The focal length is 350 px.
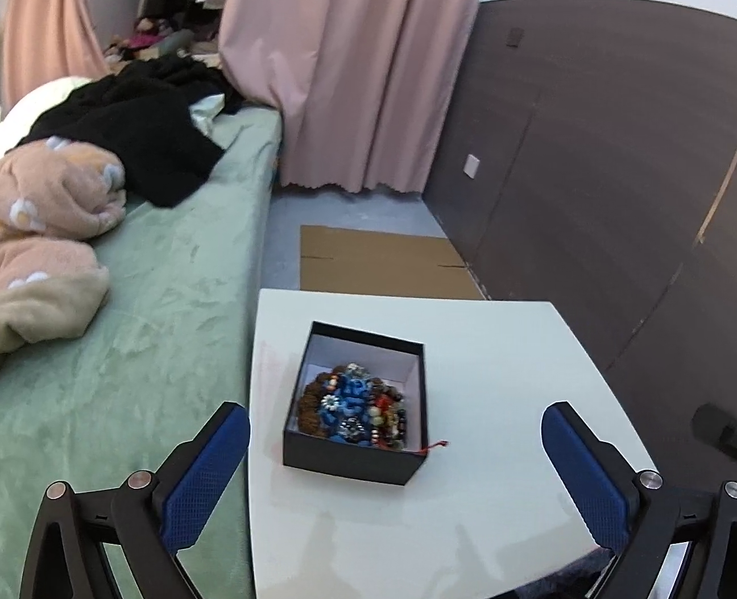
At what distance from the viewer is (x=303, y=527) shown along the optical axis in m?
0.21

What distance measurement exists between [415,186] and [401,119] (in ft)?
1.28

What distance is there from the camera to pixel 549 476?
0.907 ft

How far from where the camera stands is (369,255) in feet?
4.40

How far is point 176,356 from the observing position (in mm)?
307

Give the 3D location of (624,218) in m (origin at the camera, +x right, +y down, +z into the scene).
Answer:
(0.614, -0.200, 0.664)

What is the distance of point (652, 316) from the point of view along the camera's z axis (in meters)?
0.59

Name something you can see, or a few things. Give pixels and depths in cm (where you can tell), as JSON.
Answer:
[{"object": "white table", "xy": [448, 561], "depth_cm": 20.7}, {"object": "dark wall", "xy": [647, 191], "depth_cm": 59.1}, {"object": "pink blanket", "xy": [10, 248]}, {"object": "red thread", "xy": [437, 444]}, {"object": "black open box", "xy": [354, 462], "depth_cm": 23.5}, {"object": "green cover", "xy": [135, 362], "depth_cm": 28.6}]

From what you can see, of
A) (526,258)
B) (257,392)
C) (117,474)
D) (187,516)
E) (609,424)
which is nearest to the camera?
(187,516)

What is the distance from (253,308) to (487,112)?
4.244 ft

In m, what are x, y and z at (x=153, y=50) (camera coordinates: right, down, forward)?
(-1.254, -1.399, 1.320)

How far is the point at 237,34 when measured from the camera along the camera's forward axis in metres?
0.98

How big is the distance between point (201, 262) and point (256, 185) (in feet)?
0.97

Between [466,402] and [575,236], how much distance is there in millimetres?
737

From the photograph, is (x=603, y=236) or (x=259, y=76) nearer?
(x=603, y=236)

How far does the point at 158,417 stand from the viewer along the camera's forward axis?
9.98 inches

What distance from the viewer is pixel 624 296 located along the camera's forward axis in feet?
2.20

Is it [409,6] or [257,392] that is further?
[409,6]
